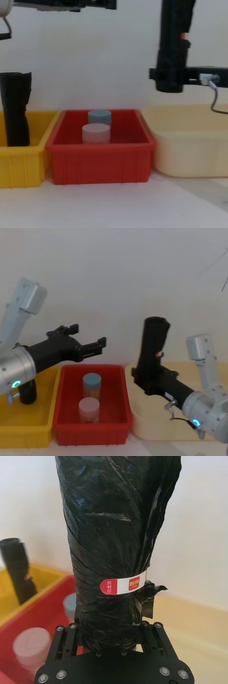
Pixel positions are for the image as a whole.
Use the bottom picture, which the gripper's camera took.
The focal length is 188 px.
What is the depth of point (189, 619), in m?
0.325
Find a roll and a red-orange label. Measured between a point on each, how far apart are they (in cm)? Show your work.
Roll: at (117, 527), depth ≈ 8.1 cm
Red-orange label: at (122, 584), depth ≈ 9.9 cm
Gap in the image plane ≈ 2.7 cm
Depth gap = 9.9 − 8.1 = 1.8 cm
Straight-line distance = √(gap in the image plane² + depth gap²) = √(2.7² + 1.8²) = 3.2 cm
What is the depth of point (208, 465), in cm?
21.9
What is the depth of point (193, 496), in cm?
24.3
